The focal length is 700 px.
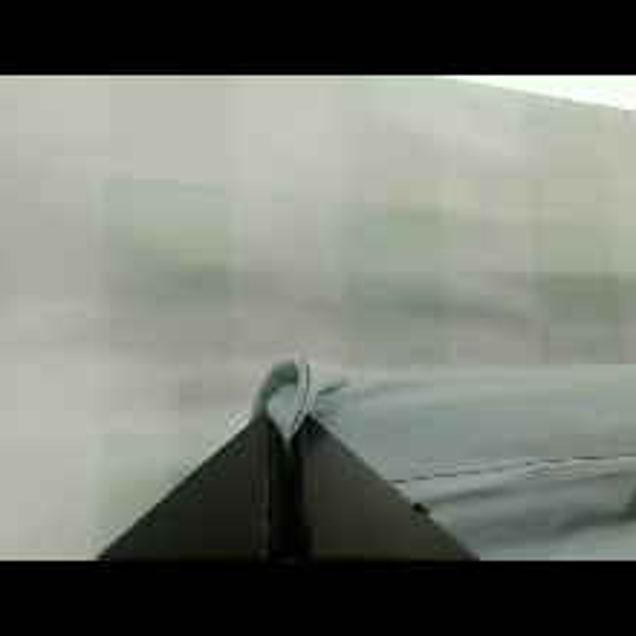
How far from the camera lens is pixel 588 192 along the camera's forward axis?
0.282 meters

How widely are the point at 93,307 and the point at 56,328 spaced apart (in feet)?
0.040

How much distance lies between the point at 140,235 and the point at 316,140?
2.81 inches

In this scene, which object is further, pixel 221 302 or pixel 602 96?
pixel 602 96

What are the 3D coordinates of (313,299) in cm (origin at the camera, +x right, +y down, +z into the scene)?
(-0.1, -0.6, 23.2)

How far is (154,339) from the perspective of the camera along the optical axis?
8.30 inches

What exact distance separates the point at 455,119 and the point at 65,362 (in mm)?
167

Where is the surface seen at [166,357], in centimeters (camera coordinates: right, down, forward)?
(-4.6, 1.2, 21.1)

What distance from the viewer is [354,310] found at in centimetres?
23.6

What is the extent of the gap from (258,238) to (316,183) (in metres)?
0.030

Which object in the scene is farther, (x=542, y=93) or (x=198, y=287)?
(x=542, y=93)

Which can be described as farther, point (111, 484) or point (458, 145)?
point (458, 145)

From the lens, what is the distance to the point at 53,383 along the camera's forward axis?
19.9 cm

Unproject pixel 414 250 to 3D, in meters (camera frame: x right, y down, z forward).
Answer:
(0.034, -0.024, 0.249)

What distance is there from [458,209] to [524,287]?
38mm

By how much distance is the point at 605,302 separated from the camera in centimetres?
27.4

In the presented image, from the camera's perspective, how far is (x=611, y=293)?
276 millimetres

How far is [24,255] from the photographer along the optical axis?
0.202m

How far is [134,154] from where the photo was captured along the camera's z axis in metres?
0.219

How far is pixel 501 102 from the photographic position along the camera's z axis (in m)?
0.276

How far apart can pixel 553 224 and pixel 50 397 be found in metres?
0.193
